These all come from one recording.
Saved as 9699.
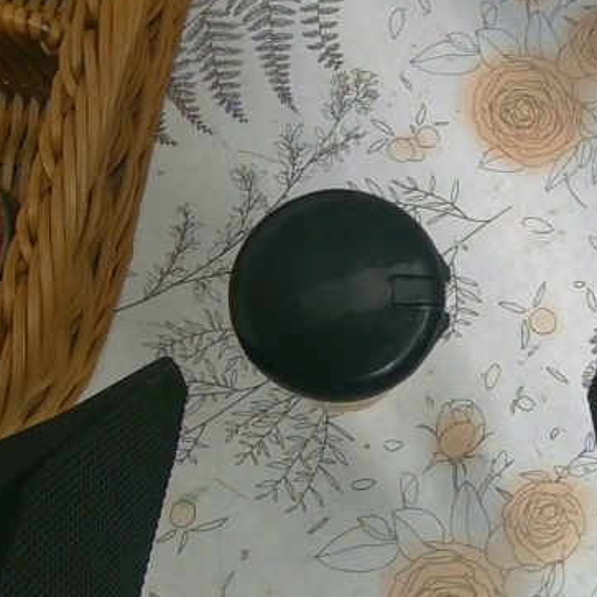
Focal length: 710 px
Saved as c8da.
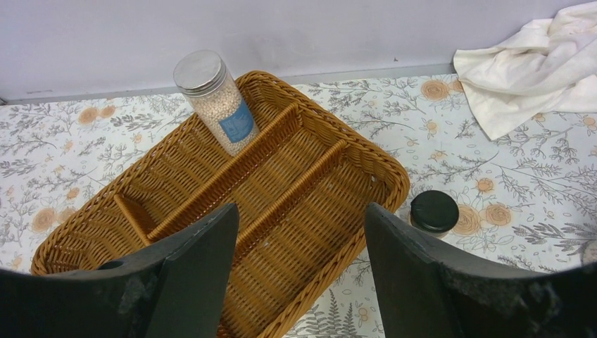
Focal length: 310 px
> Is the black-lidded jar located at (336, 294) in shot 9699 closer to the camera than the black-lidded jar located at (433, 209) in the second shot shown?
yes
